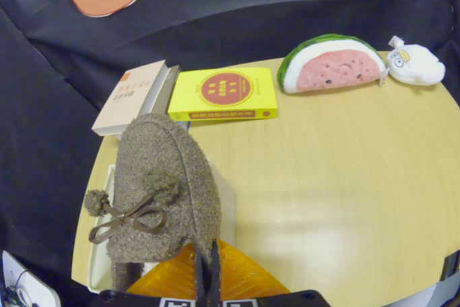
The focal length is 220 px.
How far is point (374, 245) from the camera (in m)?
0.276
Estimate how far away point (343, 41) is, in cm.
41.6
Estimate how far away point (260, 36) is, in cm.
67.2
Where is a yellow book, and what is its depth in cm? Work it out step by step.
Location: (217, 94)
Endpoints: (172, 95), (275, 92)
Size in the image = sqrt((275 - 172)^2 + (95 - 92)^2) = 103 px
Actual size ≈ 26.6 cm
Distance from the camera = focal length * actual size / size in the image = 220 * 26.6 / 103 = 56.8 cm
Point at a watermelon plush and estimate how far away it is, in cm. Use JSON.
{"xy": [334, 62], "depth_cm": 43.2}
